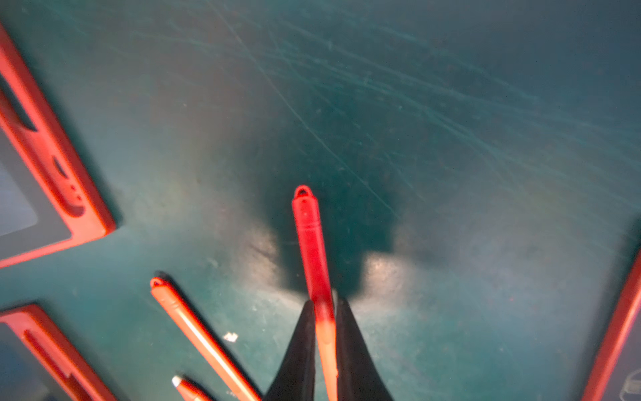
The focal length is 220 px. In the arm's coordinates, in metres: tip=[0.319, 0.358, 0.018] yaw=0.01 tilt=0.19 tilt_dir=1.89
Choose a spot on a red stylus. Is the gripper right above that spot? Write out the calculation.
Red stylus: at (310, 235)
Spot straight below the gripper: (322, 315)
Gap right in the image ≈ -0.005 m
Gap up in the image ≈ 0.036 m
Image right, in the arm's axes = (cos(yaw), sin(yaw)) = (cos(0.01), sin(0.01)) = (1.000, 0.010)
Image up, in the arm's axes = (-sin(yaw), cos(yaw)) = (-0.010, 1.000)
Move = gap right × image right + gap up × image up = -0.005 × (1.000, 0.010) + 0.036 × (-0.010, 1.000) = (-0.005, 0.036) m
New position = tip + move = (0.319, 0.358) + (-0.005, 0.036) = (0.314, 0.394) m
Length of the move = √((-0.005)² + 0.036²) = 0.036 m
Lined up (within 0.02 m)? 0.036 ≥ 0.02, so no
